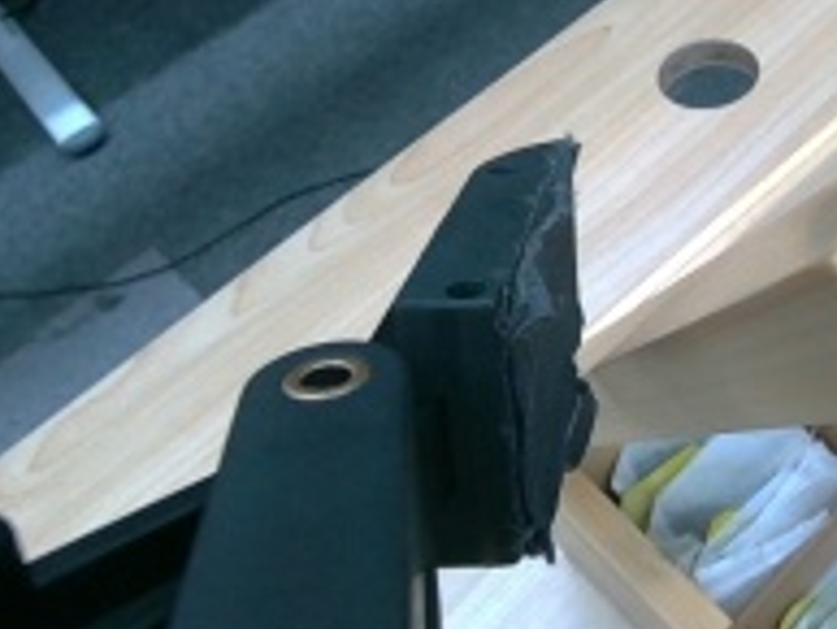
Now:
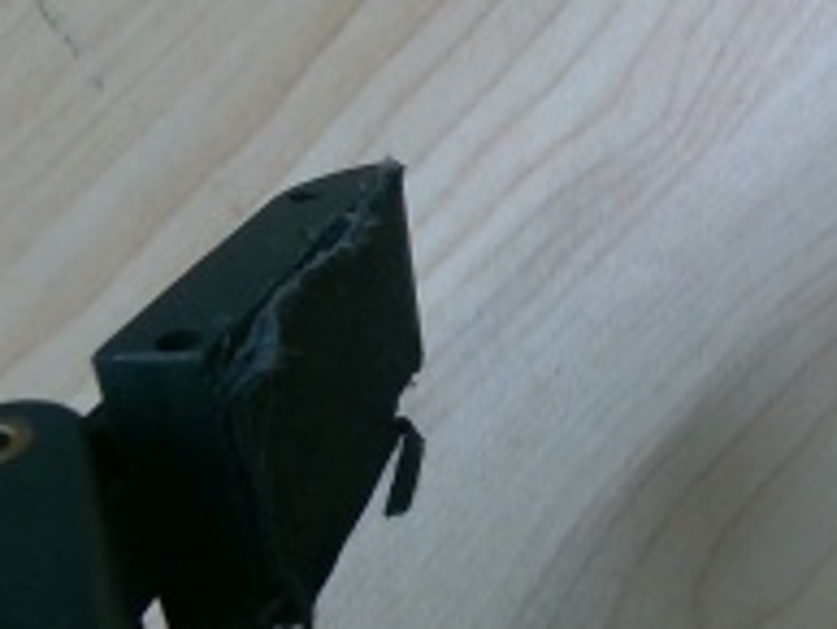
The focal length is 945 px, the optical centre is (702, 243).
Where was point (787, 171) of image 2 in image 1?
out of view
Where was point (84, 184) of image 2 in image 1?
out of view
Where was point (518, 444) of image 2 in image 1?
out of view
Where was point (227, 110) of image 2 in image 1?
out of view
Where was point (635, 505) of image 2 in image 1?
out of view
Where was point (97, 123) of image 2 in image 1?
out of view
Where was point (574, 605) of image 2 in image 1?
out of view
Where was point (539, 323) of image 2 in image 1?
out of view
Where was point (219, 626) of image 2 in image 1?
on the gripper
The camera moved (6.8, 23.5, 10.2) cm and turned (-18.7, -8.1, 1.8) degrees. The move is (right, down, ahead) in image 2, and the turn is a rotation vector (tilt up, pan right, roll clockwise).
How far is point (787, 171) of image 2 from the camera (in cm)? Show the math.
Match in image 1: out of view, so can't triangulate
Depth by eye ≈ 13.5 cm
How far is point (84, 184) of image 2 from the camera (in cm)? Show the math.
Match in image 1: out of view, so can't triangulate
Depth by eye ≈ 16.6 cm
